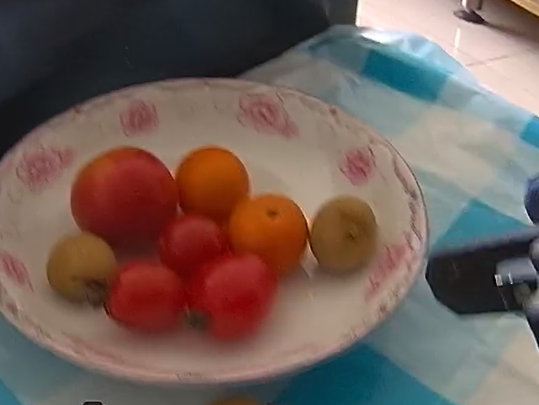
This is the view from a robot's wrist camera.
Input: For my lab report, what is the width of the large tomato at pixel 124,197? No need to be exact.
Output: 4 cm
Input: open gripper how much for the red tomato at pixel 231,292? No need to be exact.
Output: 3 cm
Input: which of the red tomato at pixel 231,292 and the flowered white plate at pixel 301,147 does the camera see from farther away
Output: The flowered white plate
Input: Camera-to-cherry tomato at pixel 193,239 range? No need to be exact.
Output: 24 cm
